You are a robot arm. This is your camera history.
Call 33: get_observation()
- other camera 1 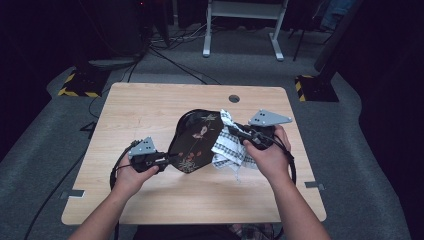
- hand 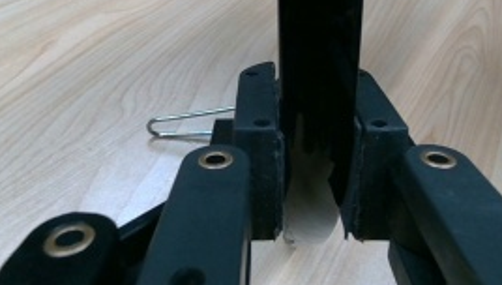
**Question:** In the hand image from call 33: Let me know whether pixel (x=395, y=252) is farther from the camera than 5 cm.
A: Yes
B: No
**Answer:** A: Yes

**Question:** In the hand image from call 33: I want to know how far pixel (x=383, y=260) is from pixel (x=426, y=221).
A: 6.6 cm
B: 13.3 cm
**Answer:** B: 13.3 cm

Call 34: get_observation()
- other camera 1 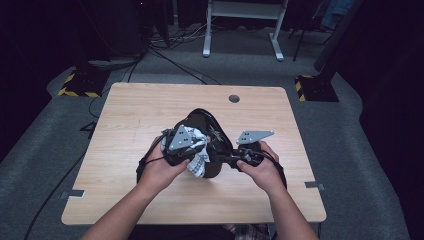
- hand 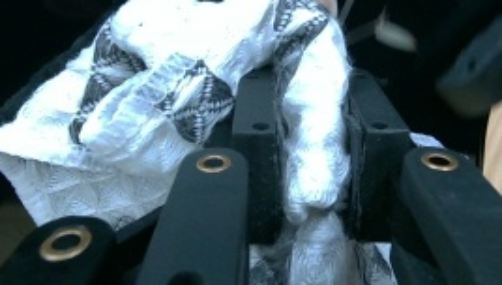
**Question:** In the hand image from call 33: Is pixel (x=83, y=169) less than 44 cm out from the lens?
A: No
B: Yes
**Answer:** B: Yes

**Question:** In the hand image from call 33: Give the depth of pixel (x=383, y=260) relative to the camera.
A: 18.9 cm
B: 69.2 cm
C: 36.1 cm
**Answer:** A: 18.9 cm

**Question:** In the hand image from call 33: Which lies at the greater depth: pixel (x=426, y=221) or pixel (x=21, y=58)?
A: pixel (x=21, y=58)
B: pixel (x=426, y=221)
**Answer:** A: pixel (x=21, y=58)

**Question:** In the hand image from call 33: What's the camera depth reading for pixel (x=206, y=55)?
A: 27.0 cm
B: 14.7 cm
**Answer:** A: 27.0 cm

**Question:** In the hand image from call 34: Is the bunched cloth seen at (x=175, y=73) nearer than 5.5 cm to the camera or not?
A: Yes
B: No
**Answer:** B: No

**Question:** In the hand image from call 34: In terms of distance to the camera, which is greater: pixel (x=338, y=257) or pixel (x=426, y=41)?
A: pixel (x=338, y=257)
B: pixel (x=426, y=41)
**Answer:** B: pixel (x=426, y=41)

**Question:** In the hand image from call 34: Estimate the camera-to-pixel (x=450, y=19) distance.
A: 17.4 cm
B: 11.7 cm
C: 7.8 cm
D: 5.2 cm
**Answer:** B: 11.7 cm

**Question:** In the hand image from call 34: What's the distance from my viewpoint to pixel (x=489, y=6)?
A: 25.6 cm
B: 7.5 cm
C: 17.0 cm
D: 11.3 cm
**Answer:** D: 11.3 cm

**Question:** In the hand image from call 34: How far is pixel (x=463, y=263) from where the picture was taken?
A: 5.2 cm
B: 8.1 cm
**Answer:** A: 5.2 cm

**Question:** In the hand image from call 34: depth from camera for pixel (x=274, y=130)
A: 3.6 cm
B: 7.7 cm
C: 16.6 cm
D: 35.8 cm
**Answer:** B: 7.7 cm

